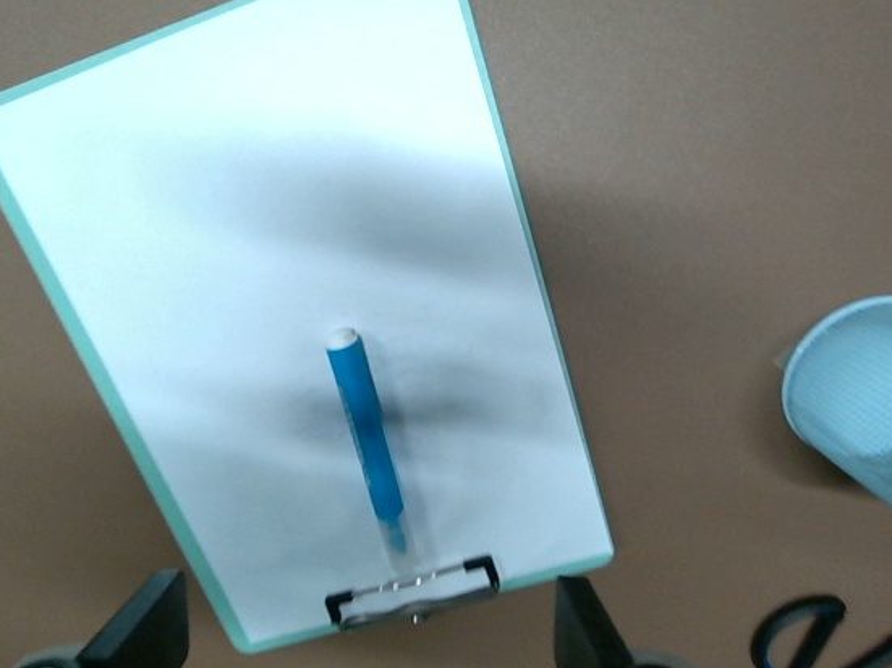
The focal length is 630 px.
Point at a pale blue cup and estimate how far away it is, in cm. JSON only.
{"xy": [868, 393], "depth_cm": 27.2}
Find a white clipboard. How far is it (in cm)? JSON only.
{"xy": [219, 214], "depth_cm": 28.0}
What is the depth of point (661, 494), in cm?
32.3
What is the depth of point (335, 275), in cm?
28.8
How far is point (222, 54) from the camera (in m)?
0.259
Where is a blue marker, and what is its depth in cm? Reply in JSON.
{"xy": [365, 445], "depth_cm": 30.2}
